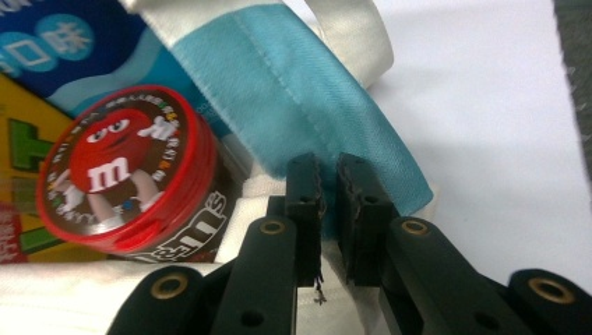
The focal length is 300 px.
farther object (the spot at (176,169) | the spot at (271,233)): the spot at (176,169)
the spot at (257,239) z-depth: 3 in
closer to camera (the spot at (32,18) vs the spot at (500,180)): the spot at (32,18)
